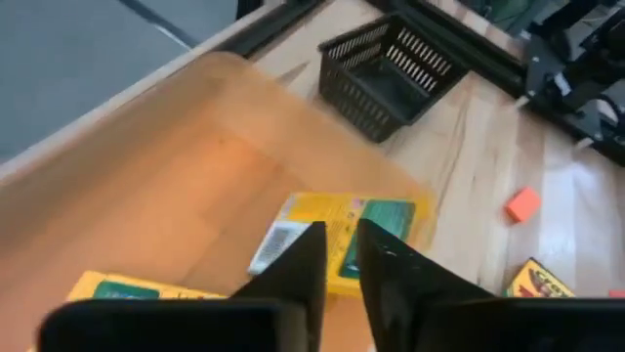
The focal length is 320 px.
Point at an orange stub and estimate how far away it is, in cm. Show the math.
Location: (523, 204)
Edges: (515, 196), (533, 214)
Span in pixels = √((533 − 515)² + (214 − 196)²) = 25 px
Physical span ≈ 2.5 cm
Depth = focal length × physical span ÷ span in pixels = 320 × 2.5 ÷ 25 = 32.0 cm
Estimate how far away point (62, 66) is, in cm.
116.5
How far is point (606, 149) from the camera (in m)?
0.452
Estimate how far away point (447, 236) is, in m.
0.293
